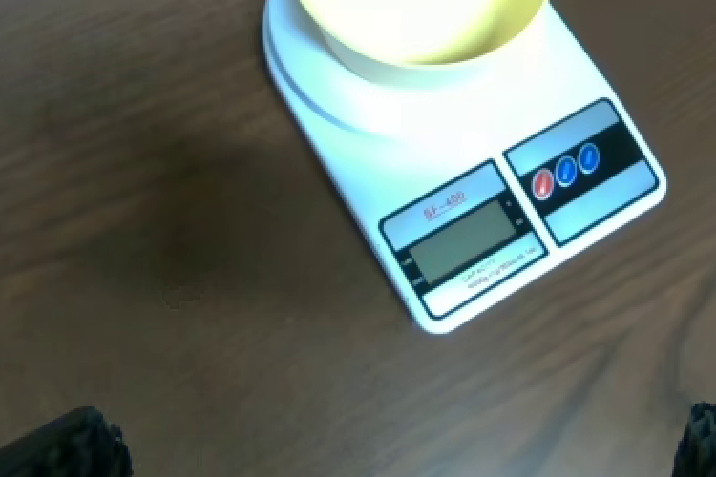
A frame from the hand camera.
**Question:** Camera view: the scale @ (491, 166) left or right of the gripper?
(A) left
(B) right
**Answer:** B

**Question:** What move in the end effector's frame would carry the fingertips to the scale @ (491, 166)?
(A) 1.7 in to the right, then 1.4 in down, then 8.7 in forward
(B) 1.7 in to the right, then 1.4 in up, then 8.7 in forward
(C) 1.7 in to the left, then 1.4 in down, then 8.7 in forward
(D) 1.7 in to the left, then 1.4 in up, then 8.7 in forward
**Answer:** A

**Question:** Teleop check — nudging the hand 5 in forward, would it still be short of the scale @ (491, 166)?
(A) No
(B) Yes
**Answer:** B

